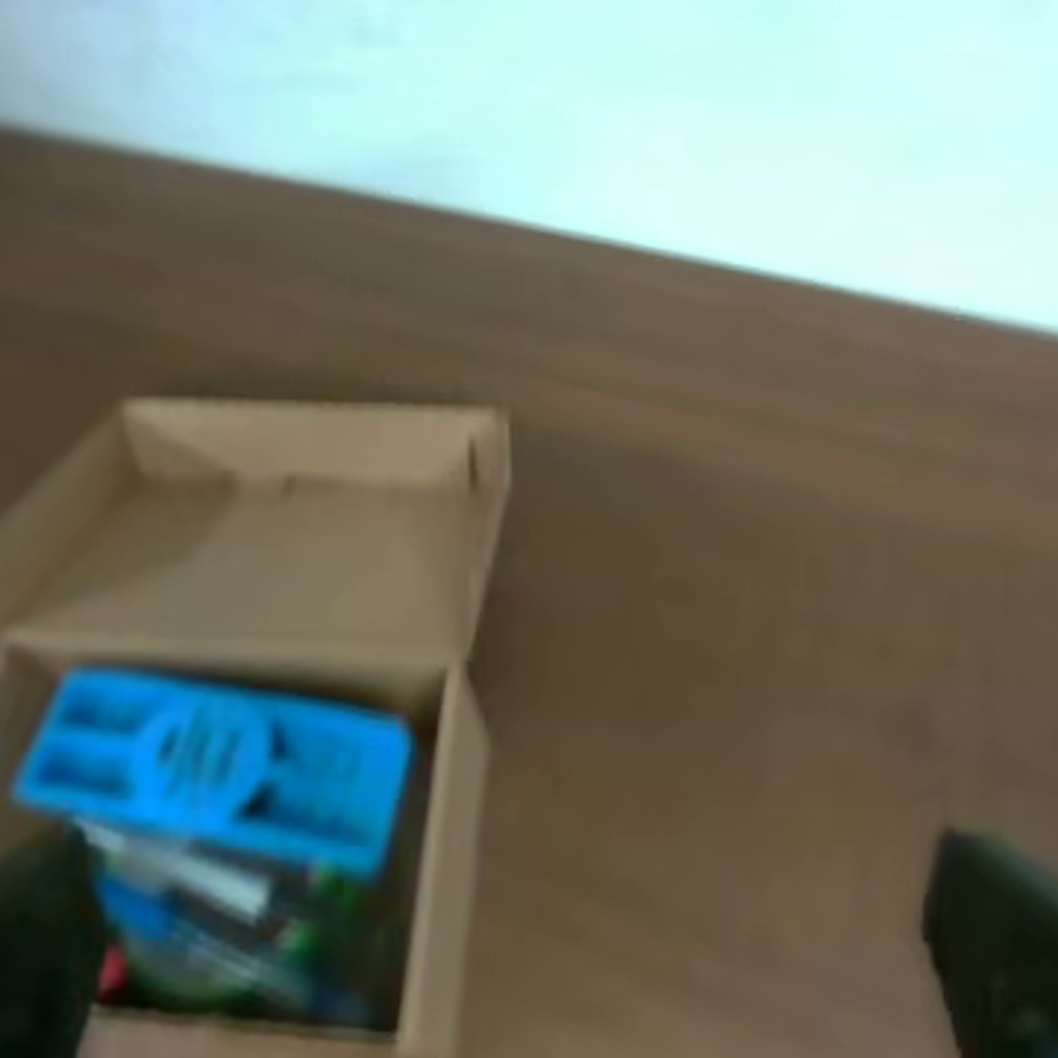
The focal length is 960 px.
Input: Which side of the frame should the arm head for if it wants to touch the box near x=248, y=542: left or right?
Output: Left
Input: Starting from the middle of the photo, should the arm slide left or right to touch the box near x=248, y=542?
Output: Left
